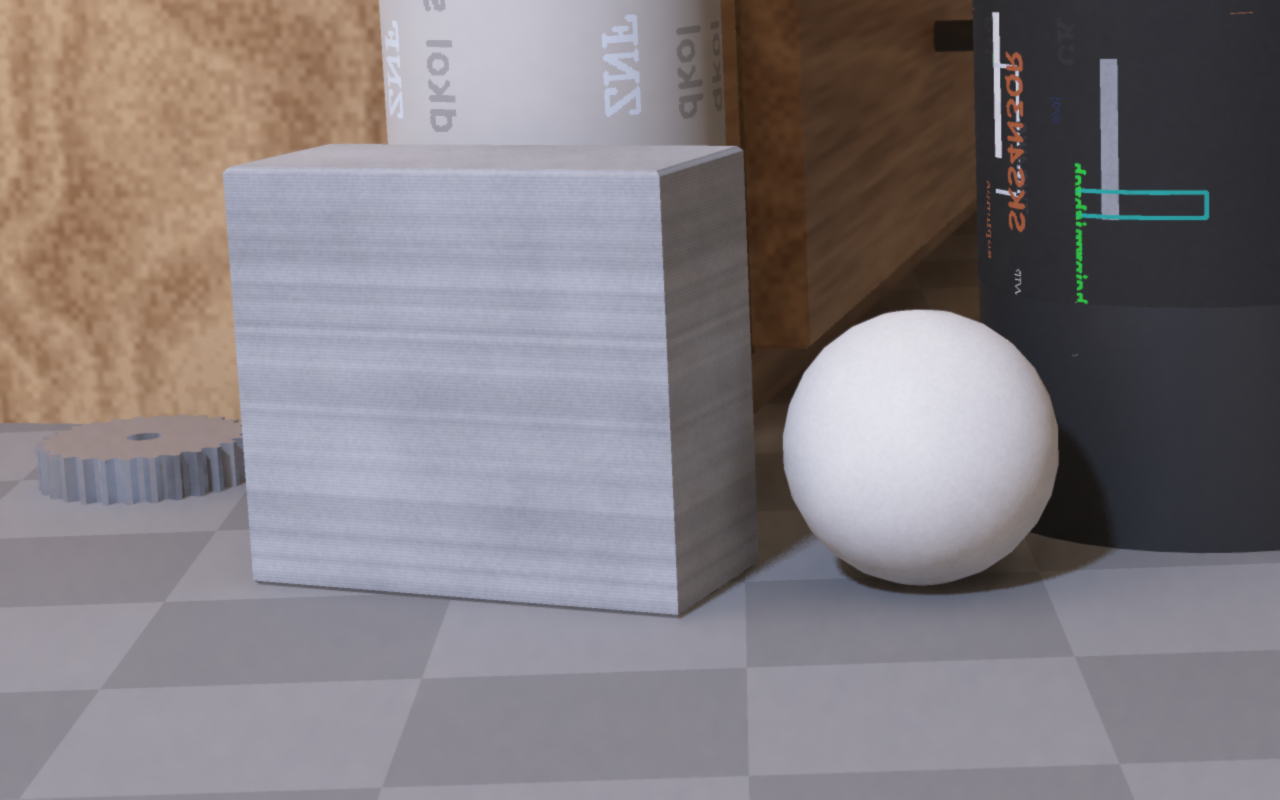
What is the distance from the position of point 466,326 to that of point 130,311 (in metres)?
0.174

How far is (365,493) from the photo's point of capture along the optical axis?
0.441 meters

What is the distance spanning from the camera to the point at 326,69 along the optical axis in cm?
56.0

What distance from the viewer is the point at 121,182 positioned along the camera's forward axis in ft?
1.893

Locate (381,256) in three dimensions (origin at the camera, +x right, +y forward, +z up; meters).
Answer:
(-0.040, 0.431, 0.022)

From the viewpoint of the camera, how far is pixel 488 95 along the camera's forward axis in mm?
467

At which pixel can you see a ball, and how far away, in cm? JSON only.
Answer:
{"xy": [921, 447], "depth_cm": 41.3}

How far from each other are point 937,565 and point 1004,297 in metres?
0.061

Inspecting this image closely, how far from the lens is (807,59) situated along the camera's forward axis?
55.9 centimetres

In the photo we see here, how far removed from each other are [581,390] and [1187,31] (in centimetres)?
10.9

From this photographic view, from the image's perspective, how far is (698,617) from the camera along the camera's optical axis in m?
0.423

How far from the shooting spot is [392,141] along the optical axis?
1.599 ft

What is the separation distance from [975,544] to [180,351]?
8.67 inches

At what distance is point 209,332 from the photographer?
1.898ft

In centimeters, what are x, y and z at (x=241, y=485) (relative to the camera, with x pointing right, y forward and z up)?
(-7.5, 52.6, -1.6)

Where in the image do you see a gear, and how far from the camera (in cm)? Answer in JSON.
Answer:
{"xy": [141, 459], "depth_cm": 51.5}

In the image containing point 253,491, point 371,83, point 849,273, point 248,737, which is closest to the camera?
point 248,737

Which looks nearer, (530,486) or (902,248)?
(530,486)

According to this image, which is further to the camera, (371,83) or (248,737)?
(371,83)
